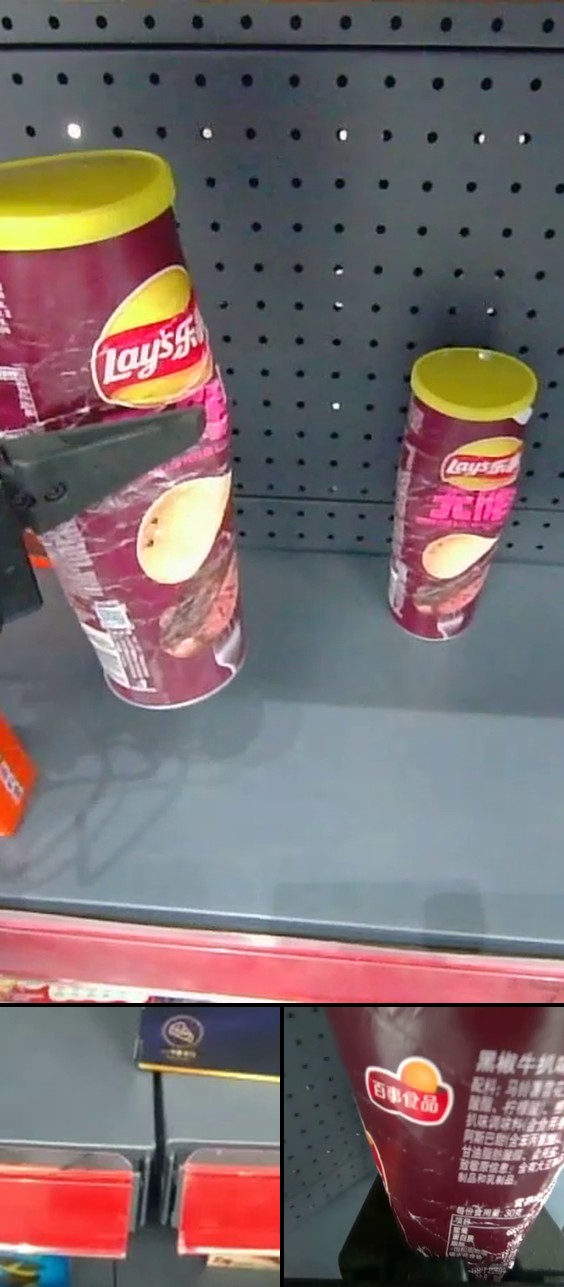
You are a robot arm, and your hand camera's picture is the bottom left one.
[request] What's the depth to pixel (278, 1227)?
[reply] 0.250 m.
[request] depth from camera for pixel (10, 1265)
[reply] 0.549 m or so.
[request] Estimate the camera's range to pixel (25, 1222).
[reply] 0.244 m or so.
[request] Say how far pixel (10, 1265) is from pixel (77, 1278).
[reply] About 0.102 m apart.
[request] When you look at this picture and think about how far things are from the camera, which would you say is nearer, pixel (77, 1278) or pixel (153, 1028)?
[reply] That's pixel (153, 1028).
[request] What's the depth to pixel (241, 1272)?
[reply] Estimated at 0.649 m.
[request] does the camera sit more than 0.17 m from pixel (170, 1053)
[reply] yes
